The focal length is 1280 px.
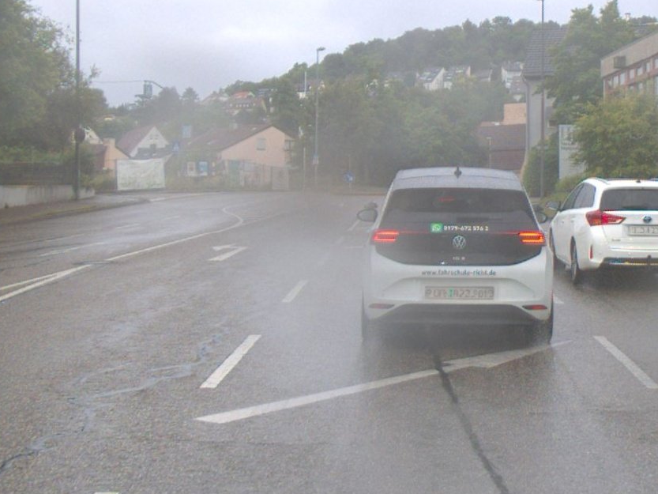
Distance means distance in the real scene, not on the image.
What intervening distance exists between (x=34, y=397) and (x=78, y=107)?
43.9 meters

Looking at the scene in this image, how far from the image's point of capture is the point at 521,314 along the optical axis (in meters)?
10.9

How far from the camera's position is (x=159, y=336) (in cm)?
1214

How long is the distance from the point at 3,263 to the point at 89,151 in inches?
1456

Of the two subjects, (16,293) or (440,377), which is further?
(16,293)

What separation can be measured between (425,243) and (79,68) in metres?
45.8

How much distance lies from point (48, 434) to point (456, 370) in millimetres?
3944

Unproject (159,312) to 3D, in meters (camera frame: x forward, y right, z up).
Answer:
(13.92, -1.80, -0.66)

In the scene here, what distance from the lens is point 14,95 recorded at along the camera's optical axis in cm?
4279

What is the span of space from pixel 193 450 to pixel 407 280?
3931 mm

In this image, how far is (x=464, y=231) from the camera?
1086cm

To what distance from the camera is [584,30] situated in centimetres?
6738

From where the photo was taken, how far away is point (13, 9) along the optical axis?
1644 inches

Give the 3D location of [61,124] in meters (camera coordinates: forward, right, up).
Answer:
(52.28, -10.69, 4.72)

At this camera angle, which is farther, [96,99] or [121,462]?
[96,99]

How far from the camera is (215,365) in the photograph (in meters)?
10.4

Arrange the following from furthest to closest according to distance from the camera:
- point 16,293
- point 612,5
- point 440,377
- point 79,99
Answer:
point 612,5
point 79,99
point 16,293
point 440,377

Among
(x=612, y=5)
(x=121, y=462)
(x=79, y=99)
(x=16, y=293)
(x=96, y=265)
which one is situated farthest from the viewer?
(x=612, y=5)

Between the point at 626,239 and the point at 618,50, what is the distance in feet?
153

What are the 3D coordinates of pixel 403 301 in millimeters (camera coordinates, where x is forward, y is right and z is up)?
(10846, 631, -441)

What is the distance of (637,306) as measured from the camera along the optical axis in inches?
649

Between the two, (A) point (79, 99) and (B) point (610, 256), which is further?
(A) point (79, 99)

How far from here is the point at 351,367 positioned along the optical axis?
10.5 meters
